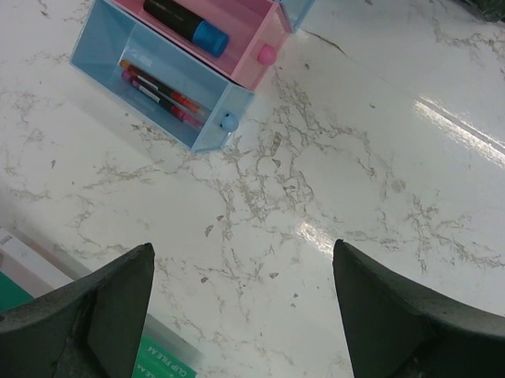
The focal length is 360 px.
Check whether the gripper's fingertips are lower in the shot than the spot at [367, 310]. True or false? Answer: false
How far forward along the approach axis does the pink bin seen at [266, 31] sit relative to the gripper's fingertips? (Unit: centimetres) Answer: about 23.8 cm
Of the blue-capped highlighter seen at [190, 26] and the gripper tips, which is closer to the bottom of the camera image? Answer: the gripper tips
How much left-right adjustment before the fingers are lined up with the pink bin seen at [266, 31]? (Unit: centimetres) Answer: 2.0 cm to the right
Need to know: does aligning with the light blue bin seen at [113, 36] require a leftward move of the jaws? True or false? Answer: true
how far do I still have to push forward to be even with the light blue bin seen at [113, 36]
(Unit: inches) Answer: about 12.2 in
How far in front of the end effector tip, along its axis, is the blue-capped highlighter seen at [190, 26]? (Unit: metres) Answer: about 0.307 m
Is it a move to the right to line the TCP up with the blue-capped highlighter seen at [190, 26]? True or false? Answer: false
